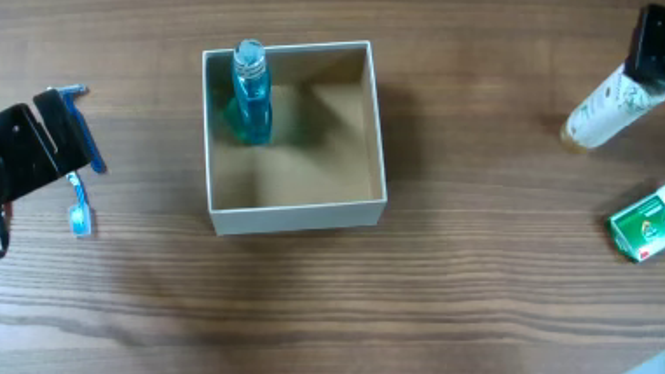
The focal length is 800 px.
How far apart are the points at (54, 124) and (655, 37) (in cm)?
52.4
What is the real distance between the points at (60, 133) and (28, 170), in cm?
3.9
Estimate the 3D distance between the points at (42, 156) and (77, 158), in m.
0.030
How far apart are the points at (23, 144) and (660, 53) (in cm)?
55.0
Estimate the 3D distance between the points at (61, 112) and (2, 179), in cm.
8.0
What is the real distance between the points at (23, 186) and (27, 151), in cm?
2.8
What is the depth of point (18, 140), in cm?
61.8
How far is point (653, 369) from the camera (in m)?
0.575
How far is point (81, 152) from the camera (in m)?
0.638
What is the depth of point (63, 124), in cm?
63.5
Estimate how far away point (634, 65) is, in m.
0.703
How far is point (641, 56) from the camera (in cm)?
70.4
